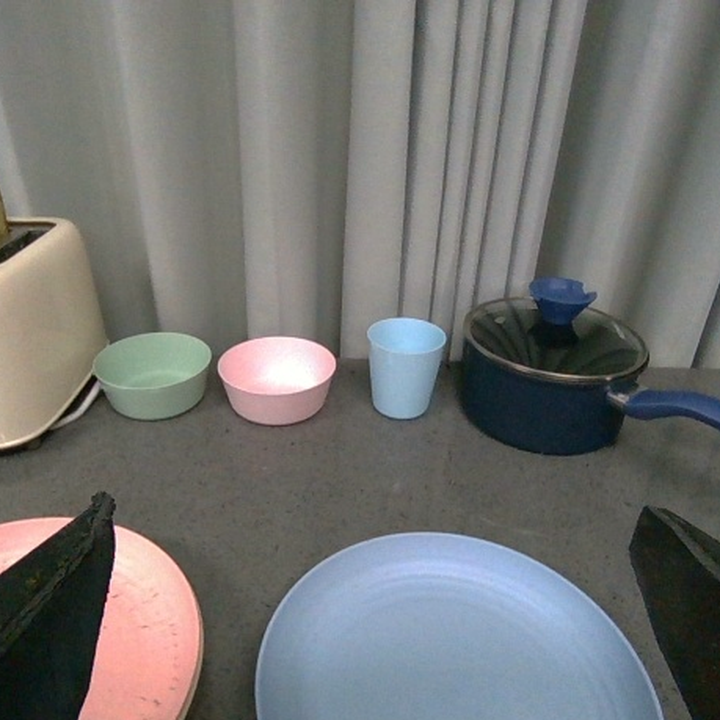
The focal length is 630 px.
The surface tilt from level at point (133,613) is 19 degrees.
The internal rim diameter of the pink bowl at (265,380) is 11.5 cm.
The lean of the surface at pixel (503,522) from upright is 90 degrees.
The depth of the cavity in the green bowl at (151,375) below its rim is 3.7 cm.
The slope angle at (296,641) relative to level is 40 degrees.
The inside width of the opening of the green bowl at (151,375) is 11.4 cm.
